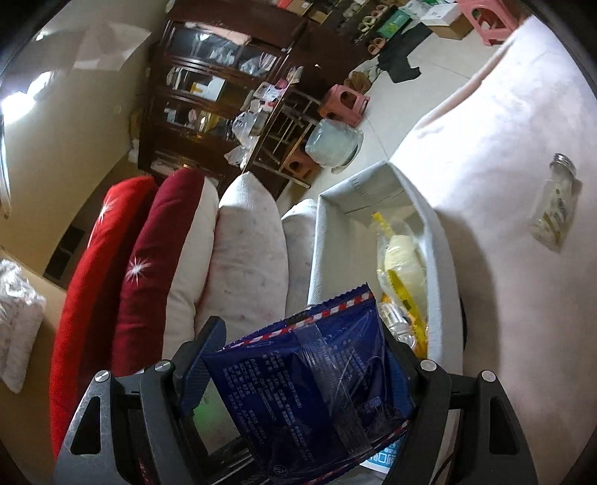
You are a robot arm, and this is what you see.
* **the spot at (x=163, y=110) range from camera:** 160.9 cm
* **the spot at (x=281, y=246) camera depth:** 34.1 cm
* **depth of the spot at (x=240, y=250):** 29.8 cm
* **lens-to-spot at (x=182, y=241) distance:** 23.8 cm
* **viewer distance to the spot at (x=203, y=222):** 27.6 cm
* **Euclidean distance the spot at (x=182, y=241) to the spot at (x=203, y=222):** 4.8 cm
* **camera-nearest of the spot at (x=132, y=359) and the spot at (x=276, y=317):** the spot at (x=132, y=359)
